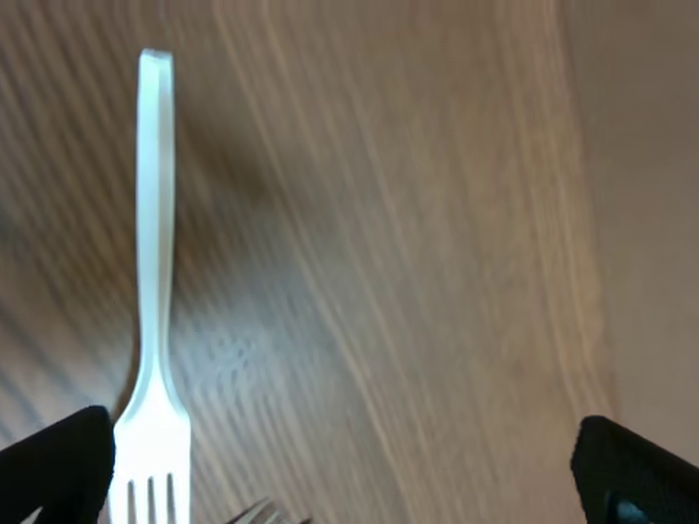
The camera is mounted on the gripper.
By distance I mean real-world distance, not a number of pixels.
The segment joining the spot at (x=254, y=160) and the spot at (x=89, y=364) has a length of 8.7 cm.
The nearer to the camera, of the spot at (x=89, y=364) and the spot at (x=637, y=179), is the spot at (x=89, y=364).
Going straight from the spot at (x=281, y=54) to the spot at (x=637, y=179) covers 18.4 cm.
A string stretched from the spot at (x=450, y=48) to the spot at (x=66, y=414) would measure 20.3 cm.
